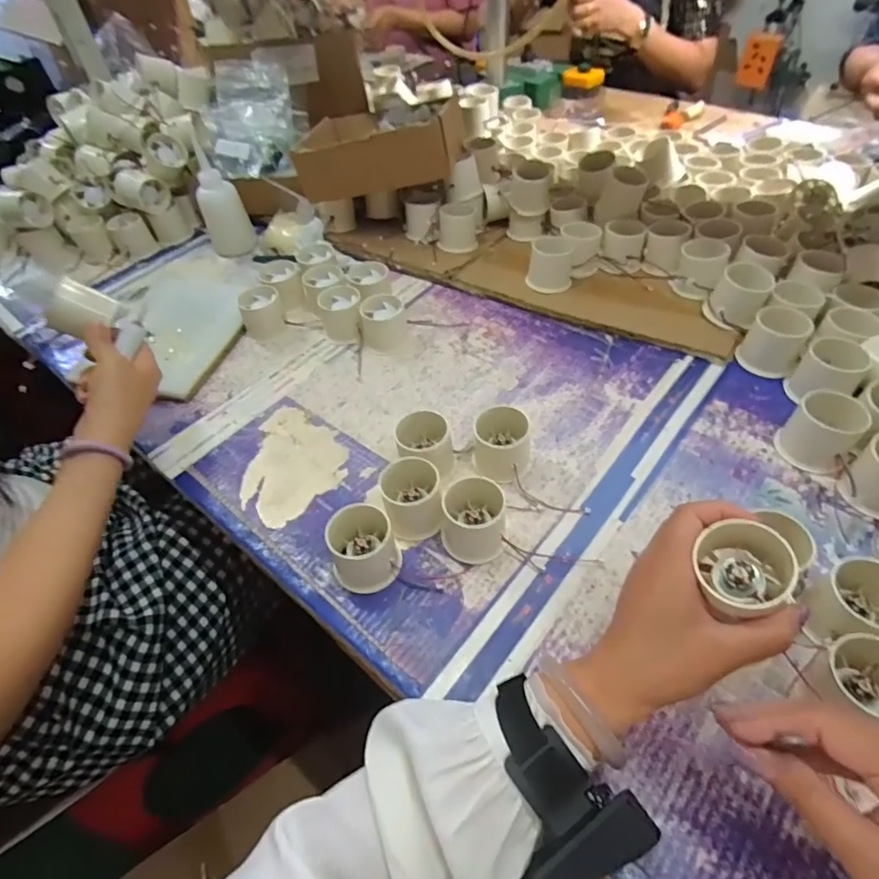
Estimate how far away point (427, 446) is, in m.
0.468
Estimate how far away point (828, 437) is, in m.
0.434
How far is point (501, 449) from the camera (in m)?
0.461
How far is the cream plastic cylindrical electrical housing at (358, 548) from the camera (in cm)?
43.1
